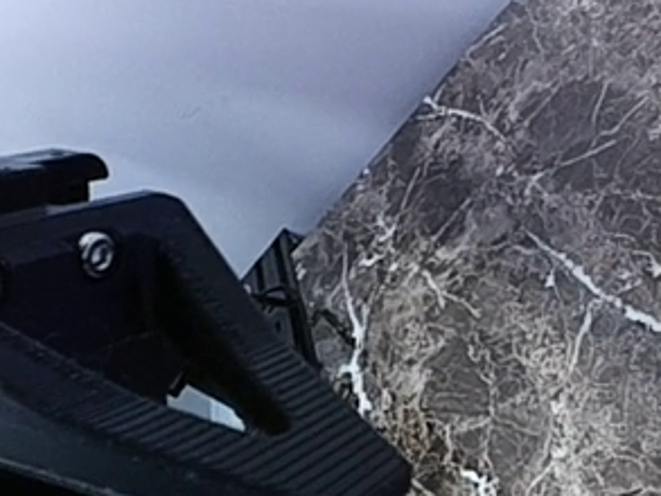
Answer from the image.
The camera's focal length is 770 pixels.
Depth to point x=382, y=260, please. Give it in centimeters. approx. 57.5cm
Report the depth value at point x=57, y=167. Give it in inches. approx. 5.3in
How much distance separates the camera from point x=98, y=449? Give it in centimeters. approx. 8.2cm
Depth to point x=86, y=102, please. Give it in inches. approx. 26.8in
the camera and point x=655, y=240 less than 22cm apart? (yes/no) no
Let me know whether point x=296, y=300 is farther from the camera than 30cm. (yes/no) yes
